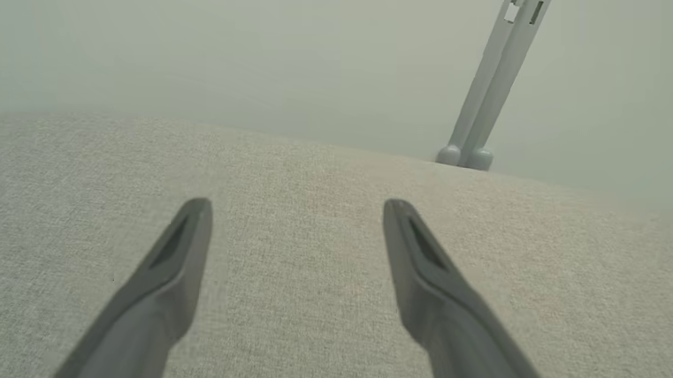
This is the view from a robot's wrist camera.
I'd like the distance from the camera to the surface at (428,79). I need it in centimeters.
71.4 centimeters.
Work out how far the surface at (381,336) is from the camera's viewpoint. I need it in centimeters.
23.9 centimeters.
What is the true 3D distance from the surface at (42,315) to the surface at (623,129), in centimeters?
88.9 centimeters.
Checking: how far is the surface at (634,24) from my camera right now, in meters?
0.696 meters.
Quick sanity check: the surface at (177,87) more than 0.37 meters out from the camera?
Yes.
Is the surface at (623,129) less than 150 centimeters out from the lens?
Yes.
